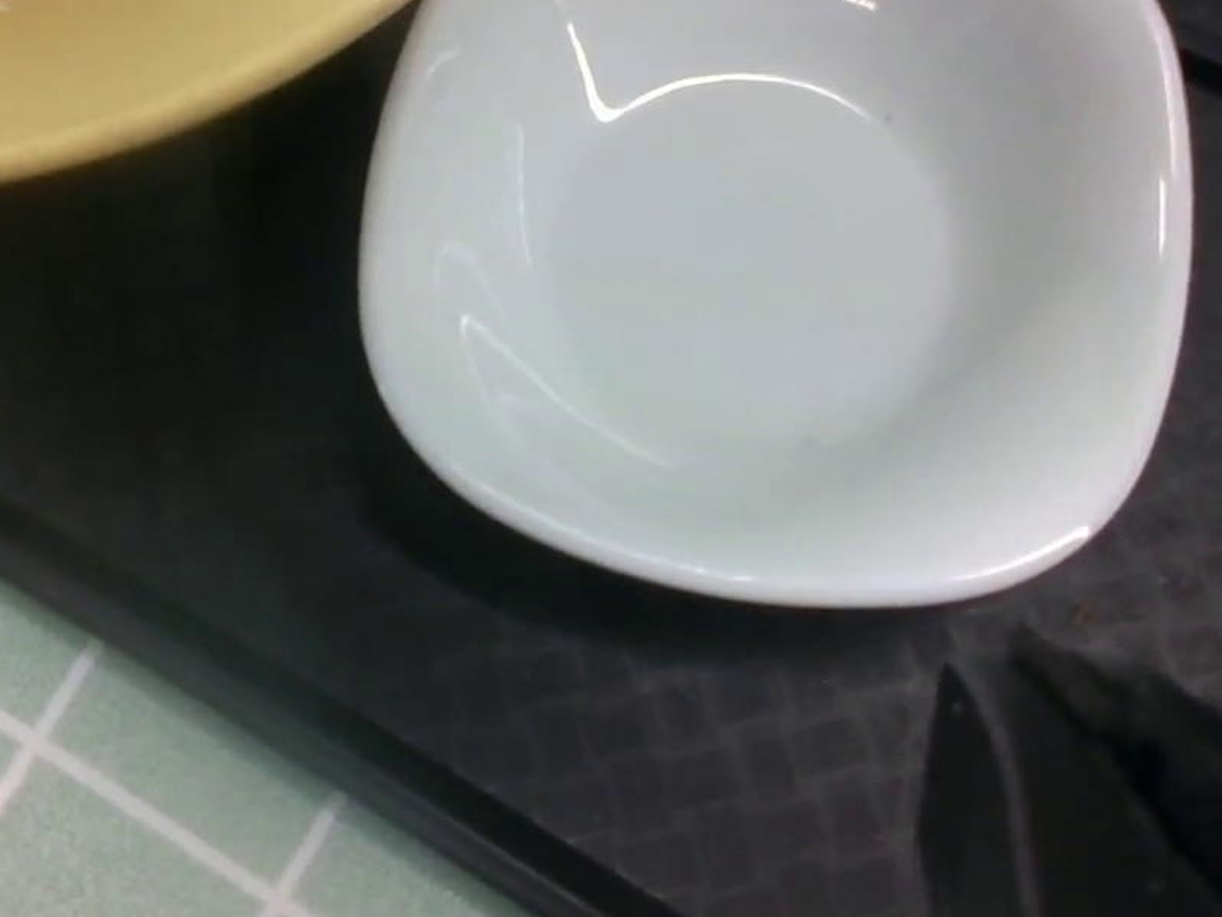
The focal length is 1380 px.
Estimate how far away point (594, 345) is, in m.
0.234
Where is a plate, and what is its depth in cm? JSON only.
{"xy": [777, 217], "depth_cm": 24.1}
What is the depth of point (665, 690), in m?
0.224
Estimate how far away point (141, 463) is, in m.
0.238
